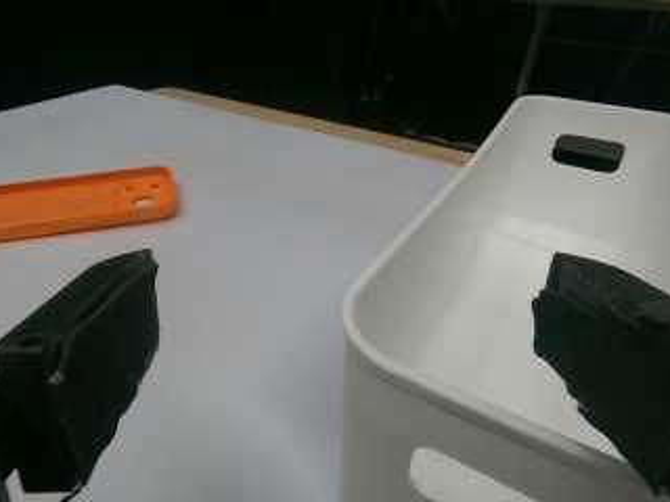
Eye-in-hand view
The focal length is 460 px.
depth from camera for the case at (61, 206)
No need to be exact. Don't use digits. -> thirty-four centimetres
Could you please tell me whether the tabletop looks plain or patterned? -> The tabletop looks plain, with no printed pattern on it.
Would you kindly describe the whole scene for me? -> A pale tabletop holds an orange phone case on the left and a white bin with handle openings on the right. Two dark gripper fingers reach in from the left and right edges, and the background is mostly black.
the depth at the empty bin at (528, 272)? No need to be exact. Don't use digits. -> thirty centimetres
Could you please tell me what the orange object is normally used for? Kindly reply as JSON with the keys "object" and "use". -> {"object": "phone case", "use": "protecting a mobile phone from knocks and scratches"}
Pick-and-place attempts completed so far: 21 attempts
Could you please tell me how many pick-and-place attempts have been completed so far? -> So far, 21 attempts have been completed.
